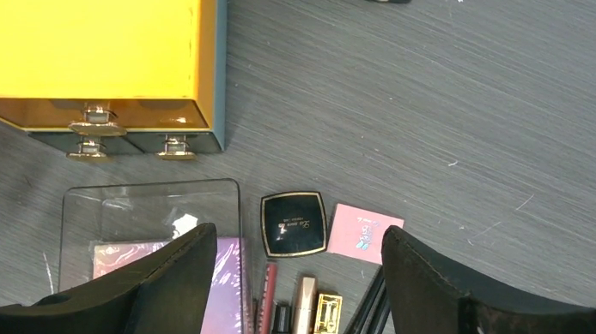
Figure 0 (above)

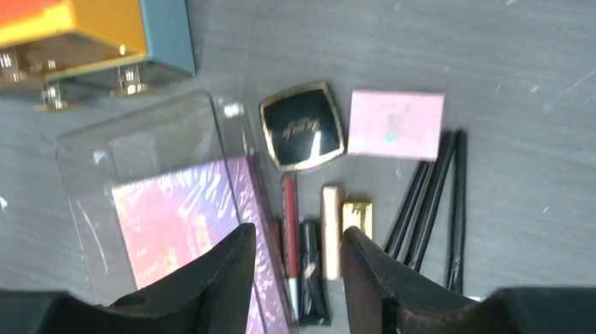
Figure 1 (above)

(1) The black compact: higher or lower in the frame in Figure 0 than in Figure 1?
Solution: Lower
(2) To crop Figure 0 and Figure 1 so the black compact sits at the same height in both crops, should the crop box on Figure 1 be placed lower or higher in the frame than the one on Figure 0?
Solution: Higher
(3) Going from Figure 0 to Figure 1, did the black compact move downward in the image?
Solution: No
